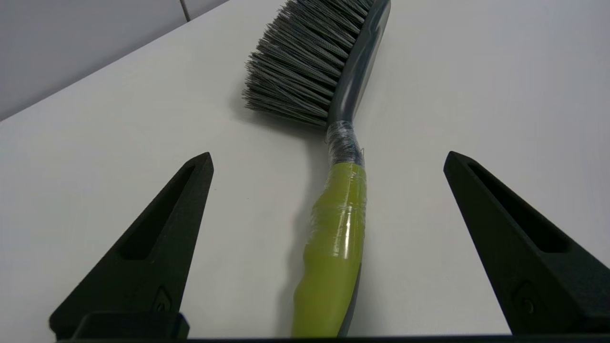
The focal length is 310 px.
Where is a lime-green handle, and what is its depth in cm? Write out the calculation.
Position in the image: (333, 248)
Edge pixels: (306, 246), (361, 257)
Apparent span = sqrt((361 - 306)^2 + (257 - 246)^2) = 56 px
Physical span ≈ 2.7 cm
Depth = focal length * physical span / apparent span = 310 * 2.7 / 56 = 14.9 cm
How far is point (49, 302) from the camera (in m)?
0.162
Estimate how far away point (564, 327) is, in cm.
6.6
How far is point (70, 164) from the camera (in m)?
0.208
